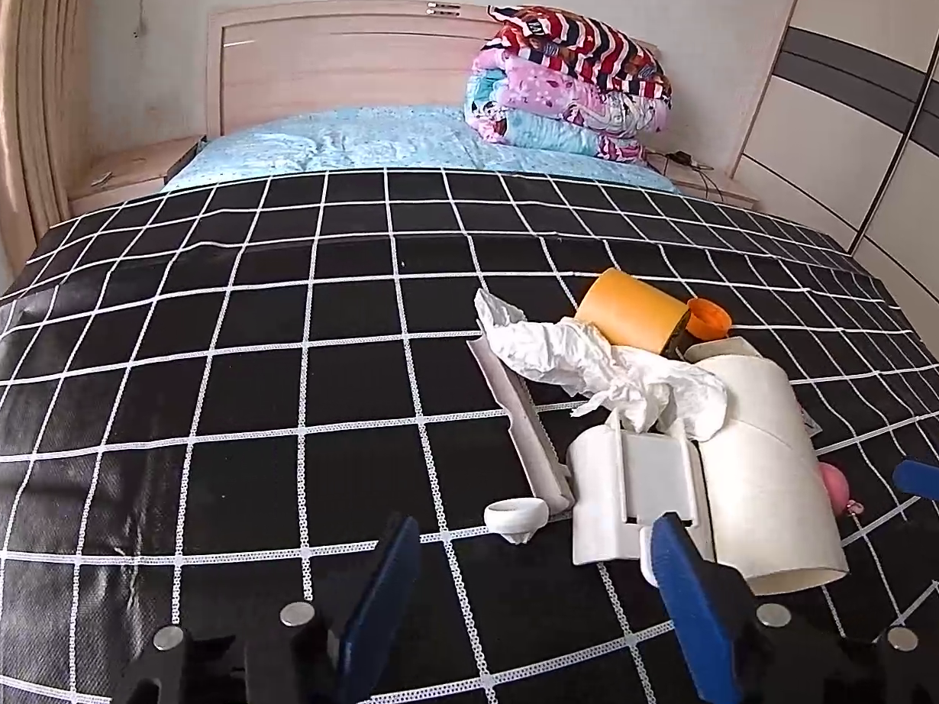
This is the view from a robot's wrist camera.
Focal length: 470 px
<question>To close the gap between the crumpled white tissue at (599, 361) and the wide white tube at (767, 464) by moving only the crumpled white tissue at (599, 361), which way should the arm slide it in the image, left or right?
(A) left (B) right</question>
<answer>(B) right</answer>
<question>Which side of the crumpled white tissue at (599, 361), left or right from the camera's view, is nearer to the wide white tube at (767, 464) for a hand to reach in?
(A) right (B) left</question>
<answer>(A) right</answer>
